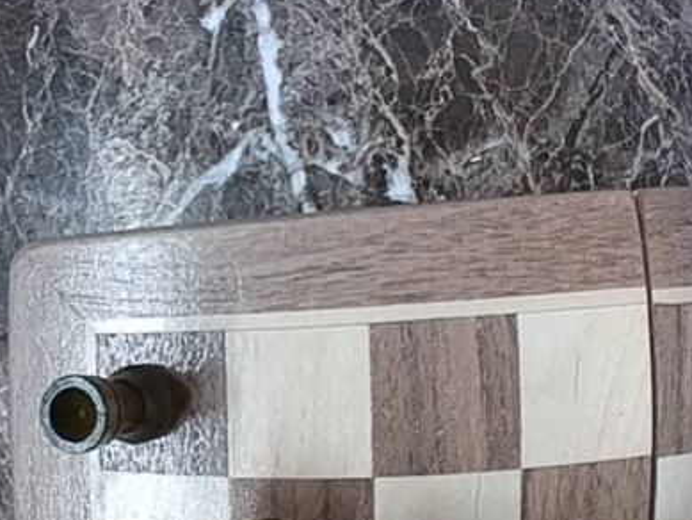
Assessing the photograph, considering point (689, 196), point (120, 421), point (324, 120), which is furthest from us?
point (324, 120)

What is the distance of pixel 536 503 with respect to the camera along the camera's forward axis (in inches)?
4.43

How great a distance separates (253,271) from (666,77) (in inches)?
4.82

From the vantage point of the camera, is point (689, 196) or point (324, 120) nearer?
point (689, 196)

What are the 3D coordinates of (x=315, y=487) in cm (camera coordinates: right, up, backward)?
(-0.5, -4.5, -11.7)

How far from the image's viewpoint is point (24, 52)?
0.17m

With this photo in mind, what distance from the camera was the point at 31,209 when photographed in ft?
0.52

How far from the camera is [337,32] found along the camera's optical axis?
158 millimetres

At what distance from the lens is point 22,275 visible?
0.423 ft

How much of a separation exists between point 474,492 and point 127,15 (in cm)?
15.8

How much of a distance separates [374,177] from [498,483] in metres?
0.08

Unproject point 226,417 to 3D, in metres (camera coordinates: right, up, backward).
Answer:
(-0.024, -0.032, -0.120)

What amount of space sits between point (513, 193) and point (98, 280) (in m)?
0.10

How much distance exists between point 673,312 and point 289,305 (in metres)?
0.08

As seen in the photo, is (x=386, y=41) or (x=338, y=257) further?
(x=386, y=41)

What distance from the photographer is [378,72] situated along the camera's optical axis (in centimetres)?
15.5

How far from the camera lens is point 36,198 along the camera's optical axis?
0.16 meters

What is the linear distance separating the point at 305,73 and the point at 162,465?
10.4cm

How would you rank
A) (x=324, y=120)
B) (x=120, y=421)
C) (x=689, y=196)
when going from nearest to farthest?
(x=120, y=421) → (x=689, y=196) → (x=324, y=120)

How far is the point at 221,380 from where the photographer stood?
0.12 m

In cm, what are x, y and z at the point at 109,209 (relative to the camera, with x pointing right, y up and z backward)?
(-6.4, 1.4, -15.6)

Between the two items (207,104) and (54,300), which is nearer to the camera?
(54,300)

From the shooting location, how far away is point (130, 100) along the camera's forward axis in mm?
160
